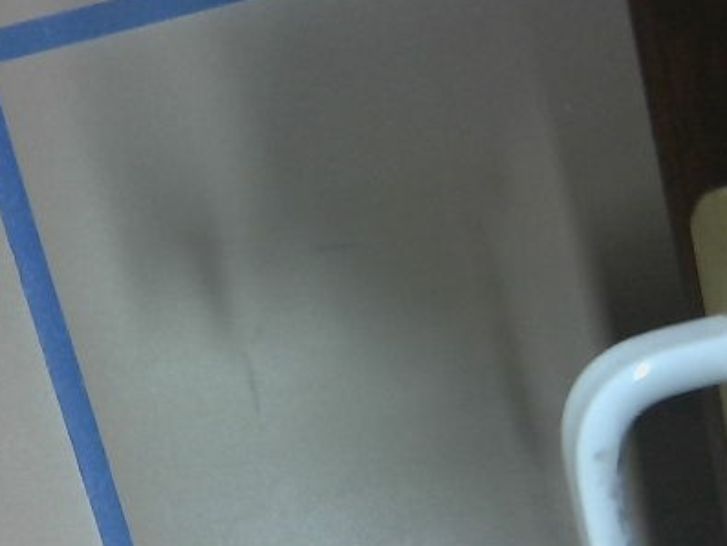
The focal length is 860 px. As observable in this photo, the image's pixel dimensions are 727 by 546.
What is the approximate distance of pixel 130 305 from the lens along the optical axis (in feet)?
0.951

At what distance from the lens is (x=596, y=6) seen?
28.0cm

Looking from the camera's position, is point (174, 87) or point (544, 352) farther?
point (544, 352)

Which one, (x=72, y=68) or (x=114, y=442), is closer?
(x=72, y=68)

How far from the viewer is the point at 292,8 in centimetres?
27.6

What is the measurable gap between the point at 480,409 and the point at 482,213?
0.227 feet

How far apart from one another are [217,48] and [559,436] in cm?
17.7

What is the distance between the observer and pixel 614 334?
300 millimetres

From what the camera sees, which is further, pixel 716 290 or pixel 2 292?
pixel 2 292

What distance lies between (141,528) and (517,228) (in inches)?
6.72

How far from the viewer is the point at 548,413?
303 millimetres

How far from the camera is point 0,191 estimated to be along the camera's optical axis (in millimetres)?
281

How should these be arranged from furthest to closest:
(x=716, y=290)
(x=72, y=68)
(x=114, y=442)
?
(x=114, y=442)
(x=72, y=68)
(x=716, y=290)

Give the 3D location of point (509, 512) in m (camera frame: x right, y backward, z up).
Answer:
(0.053, -0.310, -0.087)

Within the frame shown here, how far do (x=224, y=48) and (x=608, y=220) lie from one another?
0.456 feet

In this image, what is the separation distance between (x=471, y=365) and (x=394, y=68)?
0.104 m

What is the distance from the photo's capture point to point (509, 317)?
0.297 m

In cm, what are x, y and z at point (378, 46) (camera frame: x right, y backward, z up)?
(0.5, -27.9, 7.2)

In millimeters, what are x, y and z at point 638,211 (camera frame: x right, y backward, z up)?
(92, -292, 20)

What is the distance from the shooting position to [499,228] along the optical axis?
291mm

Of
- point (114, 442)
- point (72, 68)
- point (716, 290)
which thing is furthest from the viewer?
point (114, 442)

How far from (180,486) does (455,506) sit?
9.9 centimetres

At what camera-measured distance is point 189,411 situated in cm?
29.7
